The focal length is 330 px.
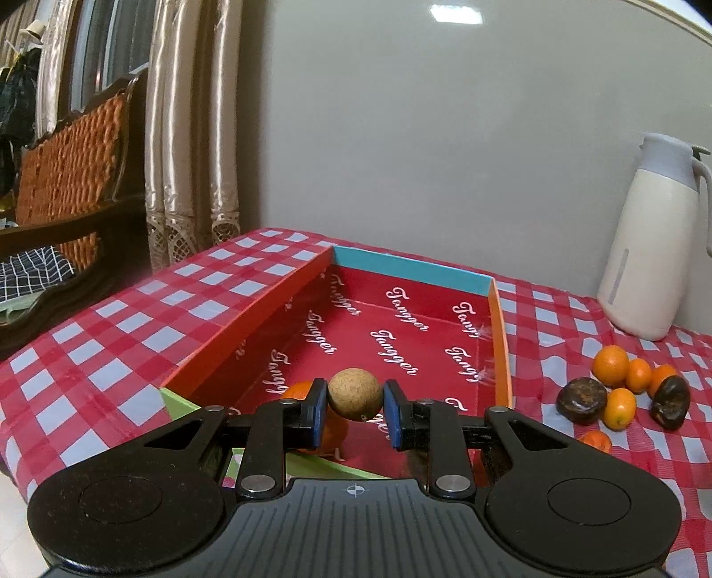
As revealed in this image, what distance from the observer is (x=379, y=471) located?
173mm

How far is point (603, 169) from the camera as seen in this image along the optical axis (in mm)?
363

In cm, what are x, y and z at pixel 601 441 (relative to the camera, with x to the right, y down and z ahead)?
(16.3, 8.8, 16.2)

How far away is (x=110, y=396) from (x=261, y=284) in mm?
218

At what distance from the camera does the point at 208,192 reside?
0.582m

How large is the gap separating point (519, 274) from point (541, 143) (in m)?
0.213

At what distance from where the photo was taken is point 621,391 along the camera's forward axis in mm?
192

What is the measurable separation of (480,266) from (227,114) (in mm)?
530

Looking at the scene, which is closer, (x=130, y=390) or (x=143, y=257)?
(x=130, y=390)

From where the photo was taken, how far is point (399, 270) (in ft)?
1.062

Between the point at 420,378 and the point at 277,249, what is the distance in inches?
12.67

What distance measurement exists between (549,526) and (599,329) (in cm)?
38.5

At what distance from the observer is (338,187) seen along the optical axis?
56.3 centimetres

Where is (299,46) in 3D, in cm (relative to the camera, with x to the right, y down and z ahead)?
(-10.4, -48.6, 47.0)

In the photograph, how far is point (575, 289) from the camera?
0.453 meters

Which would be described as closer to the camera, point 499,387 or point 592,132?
point 499,387

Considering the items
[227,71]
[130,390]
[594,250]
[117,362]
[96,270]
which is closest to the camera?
[130,390]

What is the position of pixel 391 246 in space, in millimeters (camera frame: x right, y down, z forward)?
(61, -104, 564)

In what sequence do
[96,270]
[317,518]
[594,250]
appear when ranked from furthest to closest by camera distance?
[96,270] > [594,250] > [317,518]

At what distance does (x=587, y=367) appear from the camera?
0.853 ft

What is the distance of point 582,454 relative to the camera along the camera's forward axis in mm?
62

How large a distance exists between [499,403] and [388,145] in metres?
0.459
